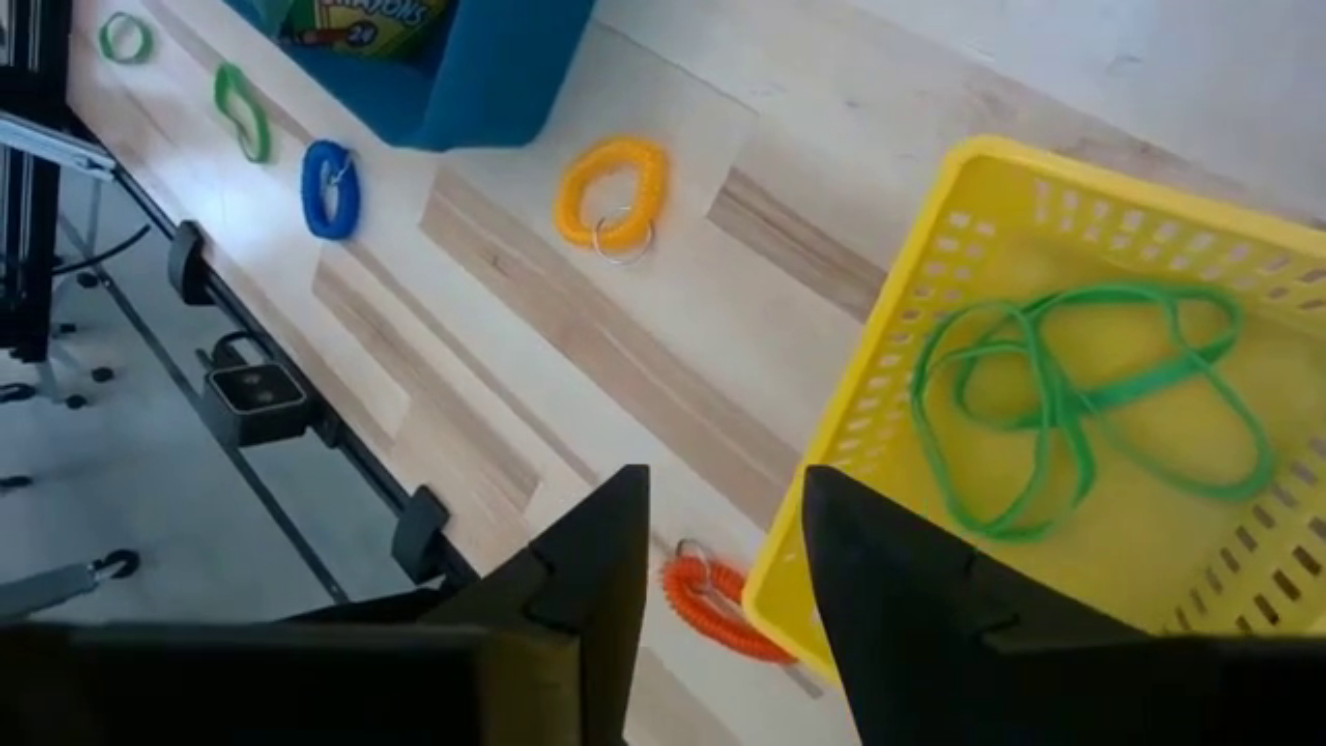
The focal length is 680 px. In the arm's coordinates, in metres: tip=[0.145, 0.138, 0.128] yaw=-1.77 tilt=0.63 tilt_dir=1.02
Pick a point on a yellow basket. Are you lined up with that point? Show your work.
Yellow basket: at (1039, 224)
Spot straight below the gripper: (932, 381)
Offset right in the picture ≈ 0.028 m
Offset up in the picture ≈ 0.048 m
Picture right, in the arm's axes = (cos(yaw), sin(yaw)) = (cos(-1.77), sin(-1.77)) = (-0.198, -0.980)
Picture up, in the arm's axes = (-sin(yaw), cos(yaw)) = (0.980, -0.198)
Move = offset right × picture right + offset up × picture up = 0.028 × (-0.198, -0.980) + 0.048 × (0.980, -0.198) = (0.041, -0.037) m
New position = tip + move = (0.145, 0.138) + (0.041, -0.037) = (0.186, 0.101) m
Distance to move = √(0.041² + (-0.037)²) = 0.055 m
Lined up (within 0.02 m)? 0.055 ≥ 0.02, so no
